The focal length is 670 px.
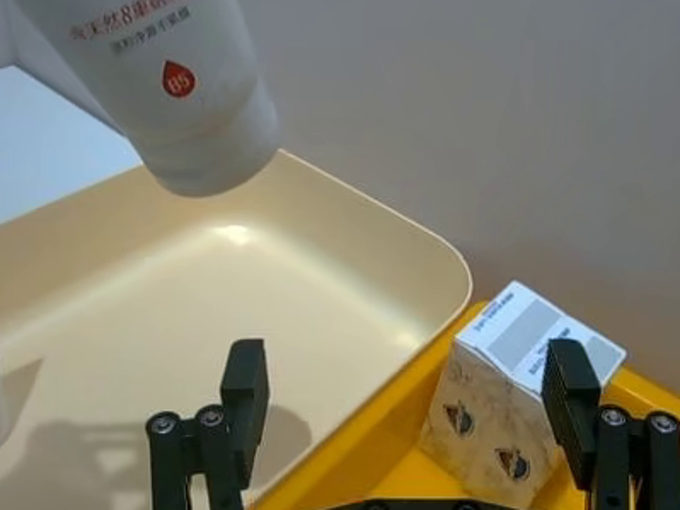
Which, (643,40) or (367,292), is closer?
(643,40)

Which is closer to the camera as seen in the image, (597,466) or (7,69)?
(597,466)

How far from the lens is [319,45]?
43.4 cm

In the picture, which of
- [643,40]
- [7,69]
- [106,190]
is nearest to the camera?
[643,40]

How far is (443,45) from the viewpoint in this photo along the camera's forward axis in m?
0.369

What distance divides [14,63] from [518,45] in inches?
25.37

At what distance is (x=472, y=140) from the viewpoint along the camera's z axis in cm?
38.4

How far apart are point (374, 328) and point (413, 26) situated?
8.18 inches

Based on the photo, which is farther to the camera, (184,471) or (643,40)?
(643,40)

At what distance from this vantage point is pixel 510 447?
0.331m

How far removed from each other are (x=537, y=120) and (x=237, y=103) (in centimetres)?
20.2

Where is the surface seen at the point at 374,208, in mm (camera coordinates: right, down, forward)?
(24, -32, 459)

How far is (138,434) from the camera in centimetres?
40.1

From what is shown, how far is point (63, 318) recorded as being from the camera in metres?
0.467

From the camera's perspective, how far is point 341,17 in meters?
0.411

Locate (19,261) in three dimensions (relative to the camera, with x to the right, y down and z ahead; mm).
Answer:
(-208, 4, 442)

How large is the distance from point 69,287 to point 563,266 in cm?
33.2

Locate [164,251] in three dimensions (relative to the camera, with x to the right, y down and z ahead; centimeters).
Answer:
(-13.4, -0.3, 52.0)

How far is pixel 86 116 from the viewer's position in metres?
0.684

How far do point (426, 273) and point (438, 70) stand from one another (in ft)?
0.448

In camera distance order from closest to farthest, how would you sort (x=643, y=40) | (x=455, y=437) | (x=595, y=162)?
1. (x=643, y=40)
2. (x=595, y=162)
3. (x=455, y=437)

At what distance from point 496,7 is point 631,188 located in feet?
0.377

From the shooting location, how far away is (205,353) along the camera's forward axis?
0.451 meters
